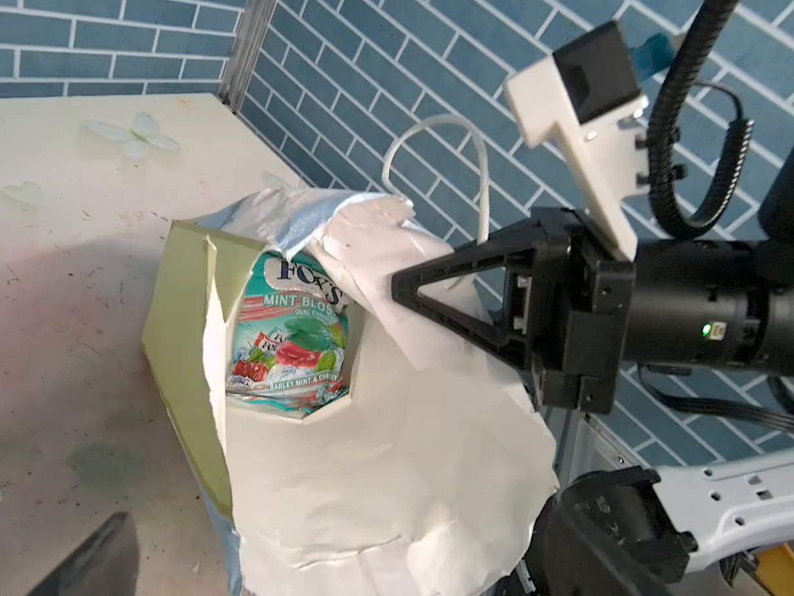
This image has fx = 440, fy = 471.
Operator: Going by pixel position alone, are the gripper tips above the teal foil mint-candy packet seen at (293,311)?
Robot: no
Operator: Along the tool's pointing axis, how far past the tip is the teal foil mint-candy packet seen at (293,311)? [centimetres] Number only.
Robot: 25.2
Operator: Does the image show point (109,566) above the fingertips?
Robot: no
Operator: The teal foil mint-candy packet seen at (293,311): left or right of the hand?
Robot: left
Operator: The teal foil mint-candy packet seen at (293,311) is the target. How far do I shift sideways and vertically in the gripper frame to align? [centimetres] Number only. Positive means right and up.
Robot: (-4.1, -11.3)
